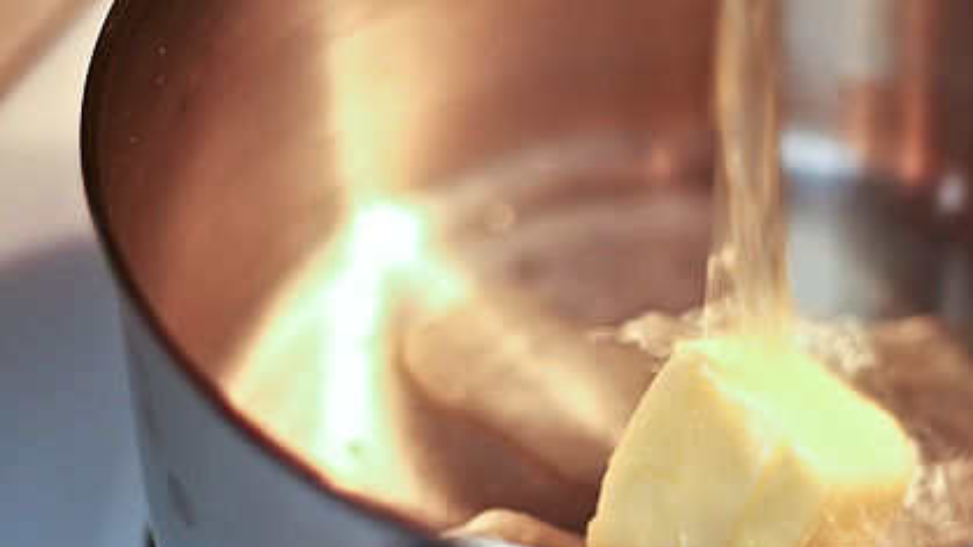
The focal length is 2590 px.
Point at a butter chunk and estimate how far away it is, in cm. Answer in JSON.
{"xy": [750, 469], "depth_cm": 37.8}
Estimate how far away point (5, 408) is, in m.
0.420
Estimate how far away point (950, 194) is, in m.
0.516
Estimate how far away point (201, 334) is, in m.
0.461
